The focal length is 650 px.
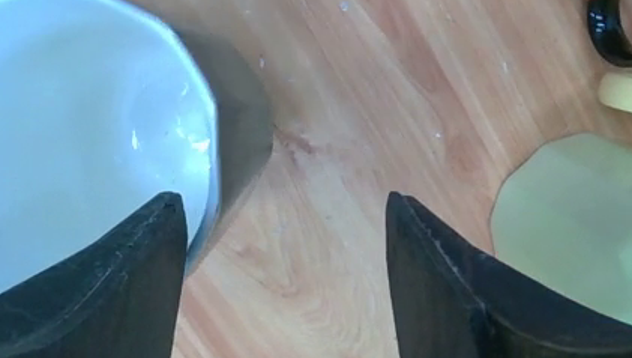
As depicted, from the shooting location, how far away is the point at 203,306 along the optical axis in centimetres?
29.0

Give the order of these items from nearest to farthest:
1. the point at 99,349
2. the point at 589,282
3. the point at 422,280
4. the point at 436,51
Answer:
the point at 99,349, the point at 422,280, the point at 589,282, the point at 436,51

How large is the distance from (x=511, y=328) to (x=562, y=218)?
19.2cm

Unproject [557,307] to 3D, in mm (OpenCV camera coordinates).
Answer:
(30, 16, 84)

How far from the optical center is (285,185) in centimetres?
27.9

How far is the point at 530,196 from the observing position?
273mm

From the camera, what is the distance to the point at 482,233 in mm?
299

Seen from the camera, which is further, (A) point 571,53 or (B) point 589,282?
(A) point 571,53

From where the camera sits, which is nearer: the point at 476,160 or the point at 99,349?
the point at 99,349

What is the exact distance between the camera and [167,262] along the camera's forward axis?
4.95 inches

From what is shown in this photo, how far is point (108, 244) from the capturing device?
107 millimetres

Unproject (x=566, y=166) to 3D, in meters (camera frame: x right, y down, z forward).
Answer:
(0.102, -0.006, 0.269)

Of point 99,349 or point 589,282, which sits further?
point 589,282

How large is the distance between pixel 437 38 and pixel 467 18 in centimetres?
1.5

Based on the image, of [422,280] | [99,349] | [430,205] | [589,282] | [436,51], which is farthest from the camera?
[430,205]

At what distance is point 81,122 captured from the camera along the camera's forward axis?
0.191 m

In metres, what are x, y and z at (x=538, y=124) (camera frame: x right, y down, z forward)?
(0.097, -0.025, 0.287)

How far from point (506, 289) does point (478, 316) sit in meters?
0.013

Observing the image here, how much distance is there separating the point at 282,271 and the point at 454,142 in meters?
0.094

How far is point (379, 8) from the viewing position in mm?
261

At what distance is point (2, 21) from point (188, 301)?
16.9 cm

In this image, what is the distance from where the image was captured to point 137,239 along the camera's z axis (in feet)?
0.357
